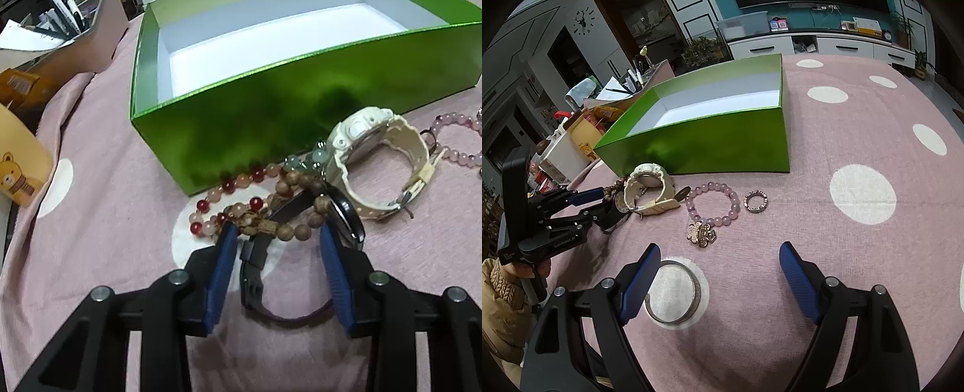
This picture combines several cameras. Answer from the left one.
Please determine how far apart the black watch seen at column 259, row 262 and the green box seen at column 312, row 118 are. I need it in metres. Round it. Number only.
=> 0.08
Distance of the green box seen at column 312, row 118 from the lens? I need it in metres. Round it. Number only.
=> 0.14
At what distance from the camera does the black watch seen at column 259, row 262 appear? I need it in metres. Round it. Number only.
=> 0.13
